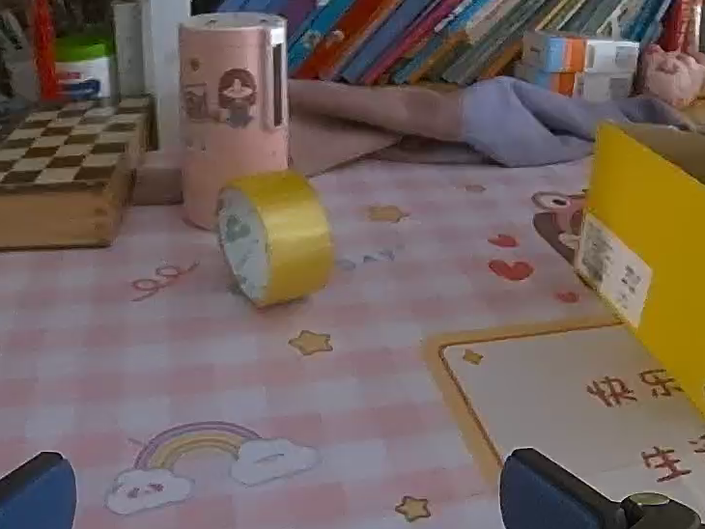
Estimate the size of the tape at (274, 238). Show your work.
Real size ≈ 8.3 cm
Edge pixels: (261, 173), (288, 303)
Size in the image = √((288 − 261)² + (303 − 173)²) = 133 px
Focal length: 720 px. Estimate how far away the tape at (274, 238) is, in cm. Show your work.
Depth = focal length × real size ÷ size in the image = 720 × 8.3 ÷ 133 = 44.9 cm
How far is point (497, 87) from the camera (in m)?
0.715
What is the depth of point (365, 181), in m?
0.665
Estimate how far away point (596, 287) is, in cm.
49.1
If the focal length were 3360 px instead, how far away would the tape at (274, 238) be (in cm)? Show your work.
Depth = focal length × real size ÷ size in the image = 3360 × 8.3 ÷ 133 = 209.7 cm
